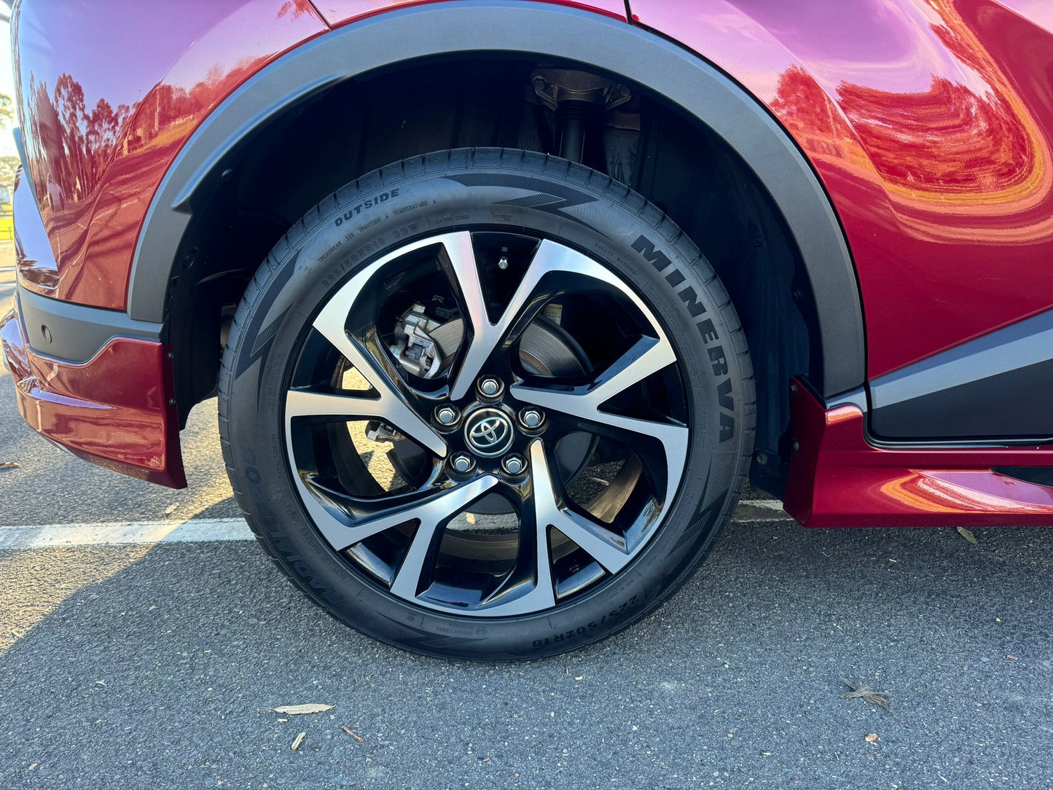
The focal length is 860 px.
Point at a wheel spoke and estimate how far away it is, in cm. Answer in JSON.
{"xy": [400, 511], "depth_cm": 112.6}
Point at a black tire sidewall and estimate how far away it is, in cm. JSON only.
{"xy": [490, 208], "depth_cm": 104.1}
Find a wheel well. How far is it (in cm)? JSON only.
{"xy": [508, 122], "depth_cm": 122.8}
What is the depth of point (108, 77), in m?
1.01
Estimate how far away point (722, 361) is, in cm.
106.9
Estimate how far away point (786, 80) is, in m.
0.98
